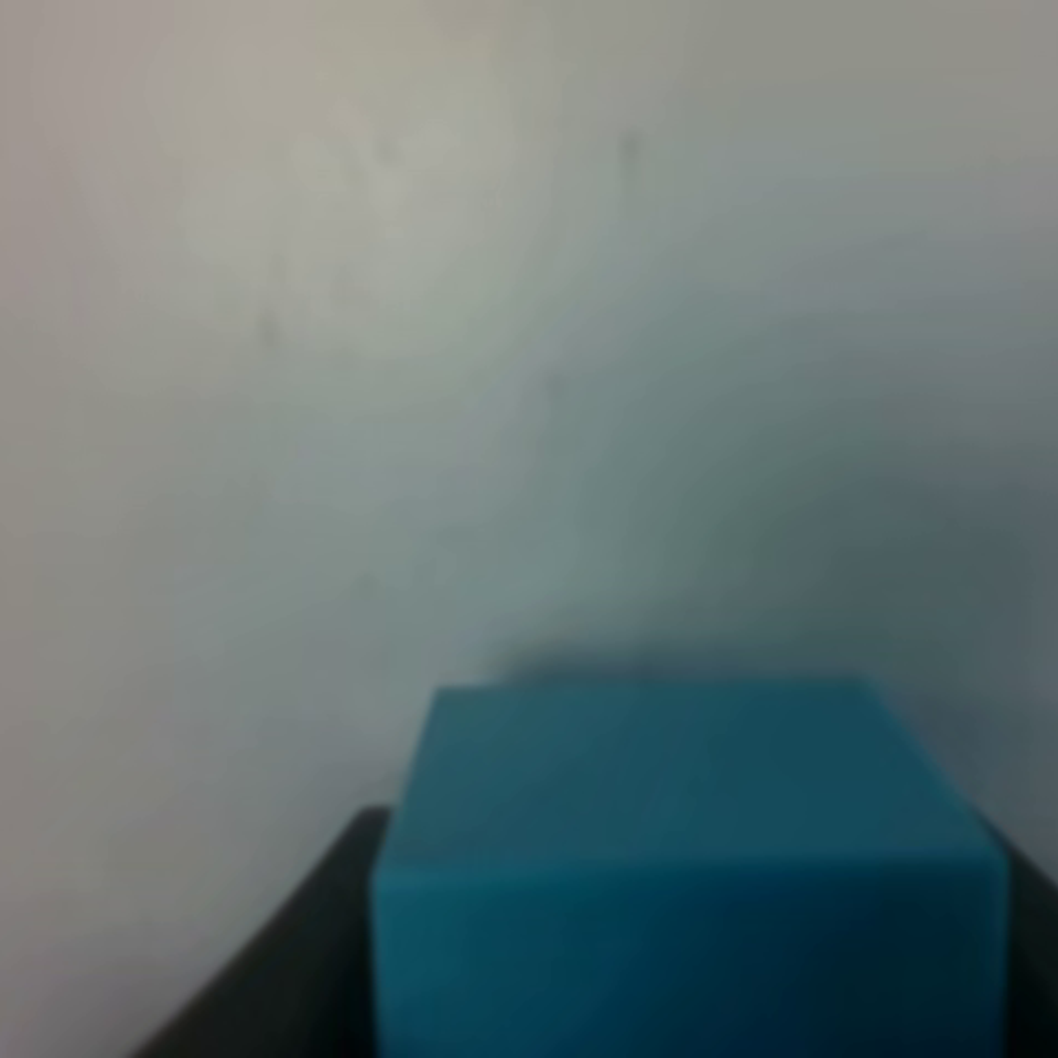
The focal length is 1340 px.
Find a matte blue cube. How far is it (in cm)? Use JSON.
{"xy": [708, 869], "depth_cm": 9.5}
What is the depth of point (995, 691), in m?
0.148
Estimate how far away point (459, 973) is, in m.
0.095
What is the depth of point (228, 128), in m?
0.134
